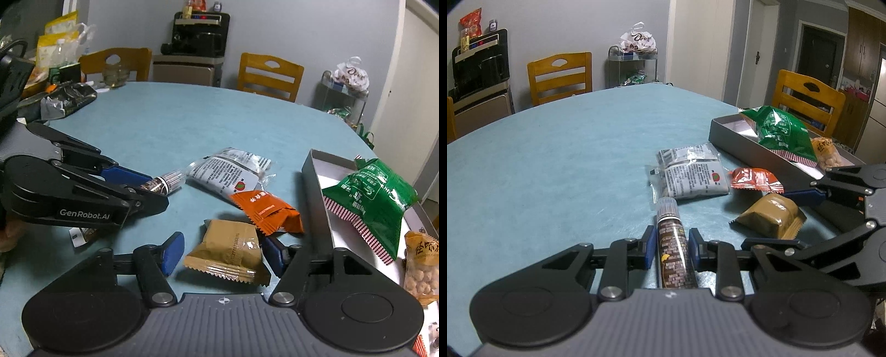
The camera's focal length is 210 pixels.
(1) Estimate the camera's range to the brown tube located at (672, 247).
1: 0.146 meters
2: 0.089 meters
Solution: 1
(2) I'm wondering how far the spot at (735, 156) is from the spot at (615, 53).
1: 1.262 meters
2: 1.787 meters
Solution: 1
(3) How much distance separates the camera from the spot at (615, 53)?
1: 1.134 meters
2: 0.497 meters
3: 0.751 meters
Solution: 1
